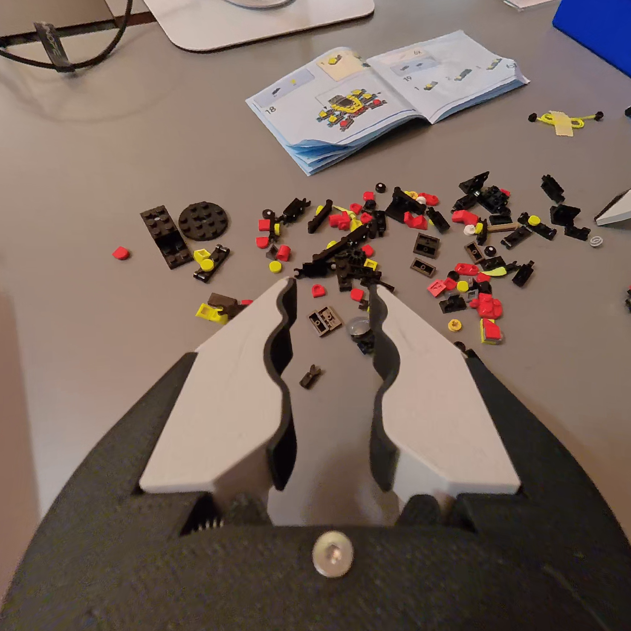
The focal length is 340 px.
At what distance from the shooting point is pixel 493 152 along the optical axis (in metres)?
0.287

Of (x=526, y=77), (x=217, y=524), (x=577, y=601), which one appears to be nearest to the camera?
(x=577, y=601)

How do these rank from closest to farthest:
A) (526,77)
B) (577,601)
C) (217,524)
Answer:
(577,601), (217,524), (526,77)

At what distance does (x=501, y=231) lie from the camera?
248 mm

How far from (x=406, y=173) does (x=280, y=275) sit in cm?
13.9

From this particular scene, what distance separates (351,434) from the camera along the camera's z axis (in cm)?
18.5

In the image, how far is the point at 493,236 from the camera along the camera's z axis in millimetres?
248

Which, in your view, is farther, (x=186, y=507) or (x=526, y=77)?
(x=526, y=77)

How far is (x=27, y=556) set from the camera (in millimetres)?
62

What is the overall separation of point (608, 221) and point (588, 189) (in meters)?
0.040

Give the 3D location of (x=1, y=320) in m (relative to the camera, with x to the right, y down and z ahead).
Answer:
(-0.178, 0.003, 0.211)

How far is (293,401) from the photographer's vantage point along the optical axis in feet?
0.631

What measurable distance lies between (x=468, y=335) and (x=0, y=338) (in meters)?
0.273

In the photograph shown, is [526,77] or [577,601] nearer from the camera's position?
[577,601]

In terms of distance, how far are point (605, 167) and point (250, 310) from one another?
0.346 m

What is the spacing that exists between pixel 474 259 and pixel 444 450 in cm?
20.0

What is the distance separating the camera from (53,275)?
0.225 metres

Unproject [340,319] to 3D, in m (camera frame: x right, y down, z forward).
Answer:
(0.016, 0.003, 0.213)

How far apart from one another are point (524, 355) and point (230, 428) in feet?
0.653

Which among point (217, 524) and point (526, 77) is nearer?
point (217, 524)

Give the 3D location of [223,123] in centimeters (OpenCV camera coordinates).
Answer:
(-7.4, -15.9, 29.3)

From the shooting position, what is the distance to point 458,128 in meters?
0.300

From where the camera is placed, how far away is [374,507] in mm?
169
